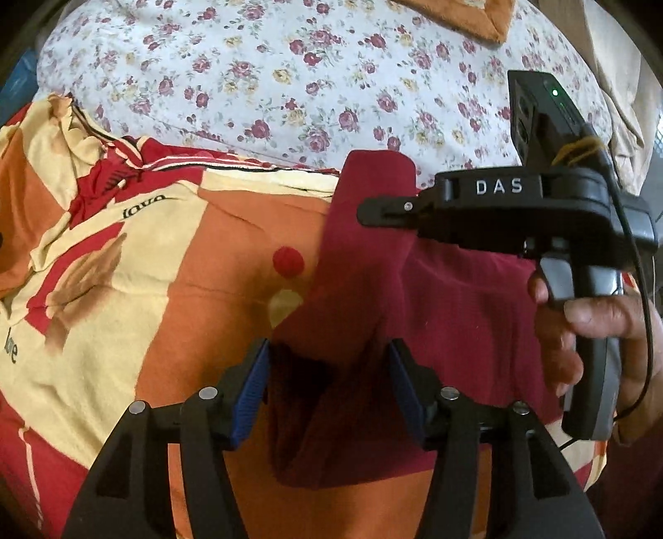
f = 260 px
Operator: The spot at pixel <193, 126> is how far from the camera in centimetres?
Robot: 25.6
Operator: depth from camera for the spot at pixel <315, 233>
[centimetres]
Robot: 23.4
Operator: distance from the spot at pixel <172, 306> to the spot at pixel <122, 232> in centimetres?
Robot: 10.5
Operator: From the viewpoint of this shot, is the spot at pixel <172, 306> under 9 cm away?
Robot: nope
